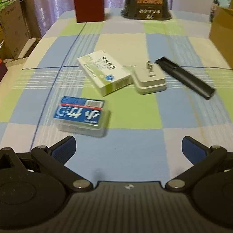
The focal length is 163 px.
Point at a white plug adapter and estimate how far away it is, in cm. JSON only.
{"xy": [149, 80], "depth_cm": 30.3}
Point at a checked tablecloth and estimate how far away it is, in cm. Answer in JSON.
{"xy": [133, 128], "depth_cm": 26.2}
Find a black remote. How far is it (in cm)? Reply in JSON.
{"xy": [185, 77], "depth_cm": 33.6}
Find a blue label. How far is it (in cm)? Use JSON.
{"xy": [82, 116], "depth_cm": 23.7}
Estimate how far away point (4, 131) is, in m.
0.241
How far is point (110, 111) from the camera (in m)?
0.285
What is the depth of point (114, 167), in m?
0.216
